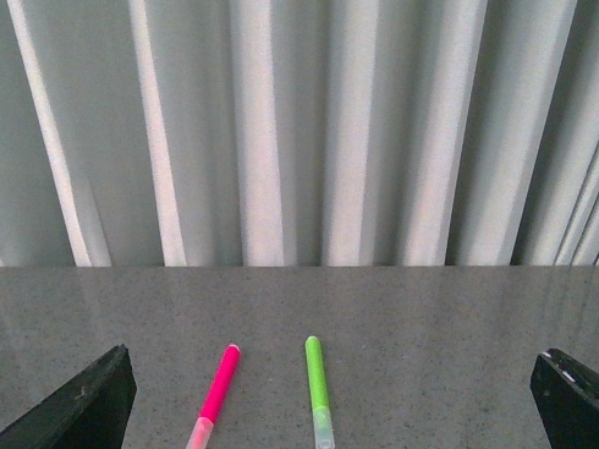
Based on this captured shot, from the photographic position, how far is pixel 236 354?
0.49 m

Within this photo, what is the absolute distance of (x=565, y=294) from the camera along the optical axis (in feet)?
2.01

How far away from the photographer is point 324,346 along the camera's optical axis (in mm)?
515

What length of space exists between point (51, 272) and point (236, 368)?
33.7cm

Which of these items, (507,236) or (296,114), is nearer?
(296,114)

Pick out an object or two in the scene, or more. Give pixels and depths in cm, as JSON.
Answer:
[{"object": "pink pen", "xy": [213, 401], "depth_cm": 42.3}, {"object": "green pen", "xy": [317, 390], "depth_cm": 44.1}]

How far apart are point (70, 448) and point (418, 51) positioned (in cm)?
59.0

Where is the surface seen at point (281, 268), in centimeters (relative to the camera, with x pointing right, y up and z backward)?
(-2.5, -6.2, -67.4)

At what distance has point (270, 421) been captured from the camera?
16.56 inches

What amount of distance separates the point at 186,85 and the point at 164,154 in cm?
8.6

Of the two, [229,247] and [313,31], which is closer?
[313,31]

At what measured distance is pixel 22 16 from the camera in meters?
0.51

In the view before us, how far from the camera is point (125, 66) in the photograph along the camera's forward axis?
0.58 m

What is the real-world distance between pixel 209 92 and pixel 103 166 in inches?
6.71

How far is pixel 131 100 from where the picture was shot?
1.973ft

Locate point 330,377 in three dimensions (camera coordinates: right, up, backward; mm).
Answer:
(30, -150, -471)

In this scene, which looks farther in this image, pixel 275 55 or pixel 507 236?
pixel 507 236

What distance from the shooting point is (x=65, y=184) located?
23.78 inches
